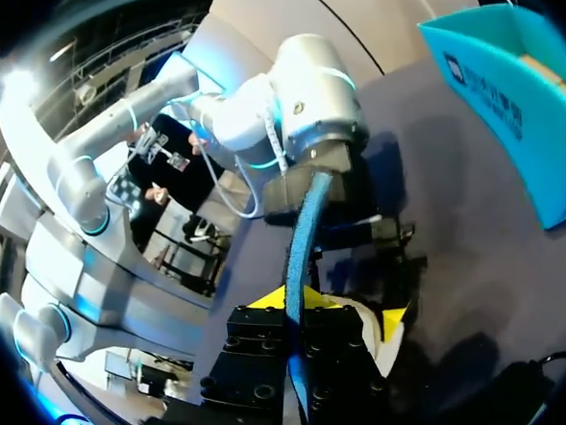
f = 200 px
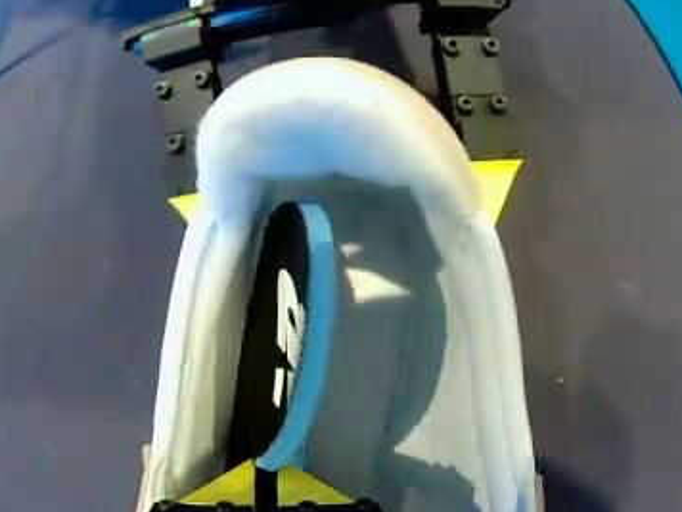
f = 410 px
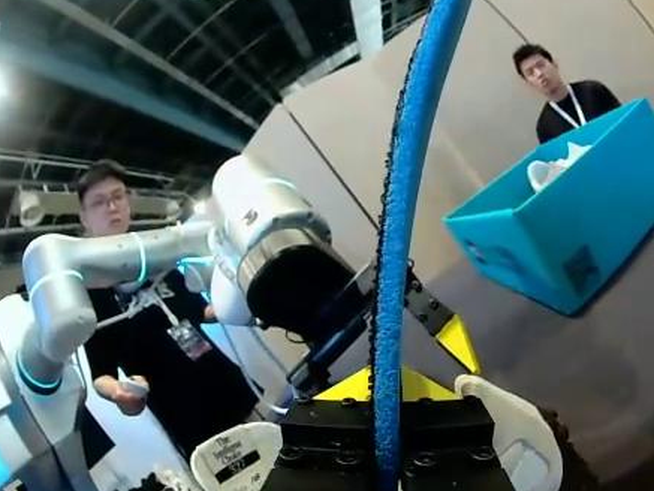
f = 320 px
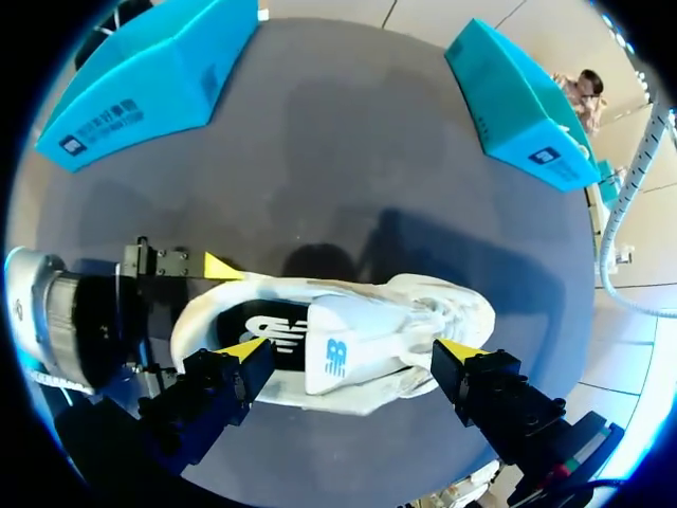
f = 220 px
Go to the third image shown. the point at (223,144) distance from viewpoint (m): 6.11
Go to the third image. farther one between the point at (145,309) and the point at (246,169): point at (145,309)
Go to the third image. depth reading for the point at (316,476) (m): 0.06
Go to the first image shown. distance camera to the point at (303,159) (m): 0.20
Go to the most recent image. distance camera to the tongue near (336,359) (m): 0.12
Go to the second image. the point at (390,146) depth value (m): 0.07
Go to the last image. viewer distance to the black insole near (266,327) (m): 0.16
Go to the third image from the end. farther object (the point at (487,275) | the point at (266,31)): point at (266,31)
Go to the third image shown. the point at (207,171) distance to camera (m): 6.52
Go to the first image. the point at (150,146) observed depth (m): 0.96
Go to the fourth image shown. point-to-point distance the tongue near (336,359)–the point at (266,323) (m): 0.07
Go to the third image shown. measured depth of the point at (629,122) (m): 0.23
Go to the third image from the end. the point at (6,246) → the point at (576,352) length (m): 0.34
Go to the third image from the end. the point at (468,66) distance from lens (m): 0.12
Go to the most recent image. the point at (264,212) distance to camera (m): 0.21
